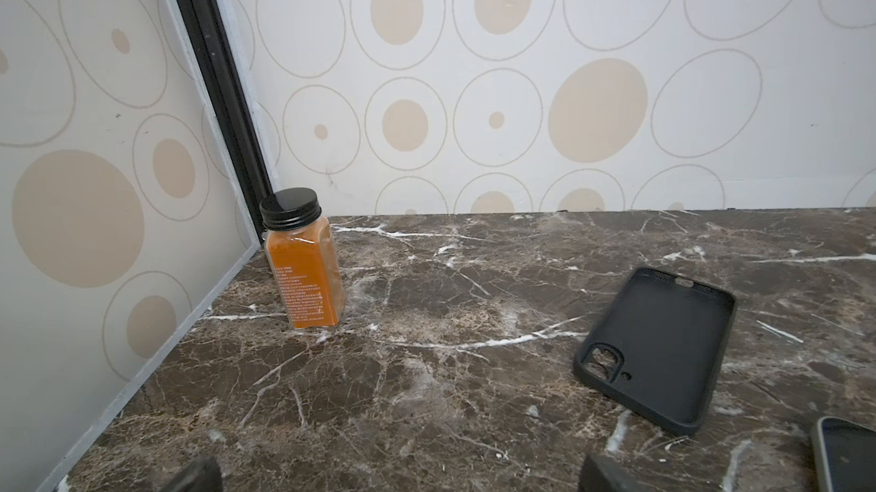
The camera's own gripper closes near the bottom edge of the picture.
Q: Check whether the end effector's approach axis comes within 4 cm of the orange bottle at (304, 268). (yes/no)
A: no
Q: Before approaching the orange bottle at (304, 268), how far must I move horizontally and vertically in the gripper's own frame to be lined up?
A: 7.1 cm left, 3.2 cm down
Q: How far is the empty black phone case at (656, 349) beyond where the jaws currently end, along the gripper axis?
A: 14.2 cm
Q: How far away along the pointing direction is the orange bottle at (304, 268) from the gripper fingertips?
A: 18.4 cm
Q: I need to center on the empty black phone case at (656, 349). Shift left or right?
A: right
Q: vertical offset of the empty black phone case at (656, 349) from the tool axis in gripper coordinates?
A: 7.2 cm down
